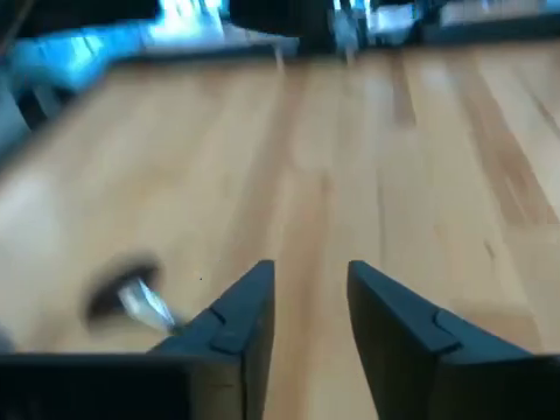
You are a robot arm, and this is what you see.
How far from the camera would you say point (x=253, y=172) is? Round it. Around 39 centimeters.
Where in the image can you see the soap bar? I can't tell, because I don't see any soap bar.
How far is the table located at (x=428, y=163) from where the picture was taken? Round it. Around 36 centimeters.
